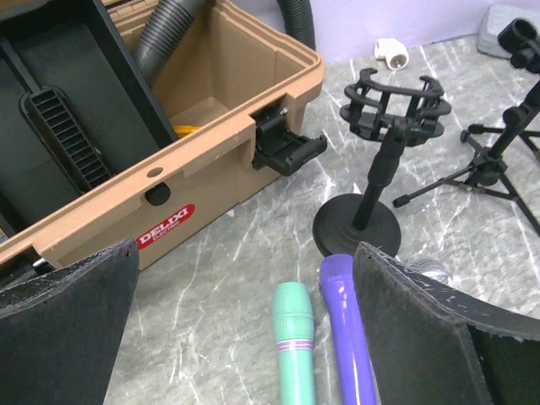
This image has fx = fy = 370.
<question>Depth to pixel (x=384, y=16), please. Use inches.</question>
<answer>around 25.9 in</answer>
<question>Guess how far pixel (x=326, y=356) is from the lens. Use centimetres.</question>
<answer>around 38.4 cm</answer>
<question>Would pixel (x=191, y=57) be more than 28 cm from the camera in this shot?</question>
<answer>yes</answer>
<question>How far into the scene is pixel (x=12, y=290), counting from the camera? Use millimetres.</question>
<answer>around 89 mm</answer>
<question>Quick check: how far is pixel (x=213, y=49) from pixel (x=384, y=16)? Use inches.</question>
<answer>around 13.4 in</answer>
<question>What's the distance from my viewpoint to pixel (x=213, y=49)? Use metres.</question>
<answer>around 0.517 m</answer>
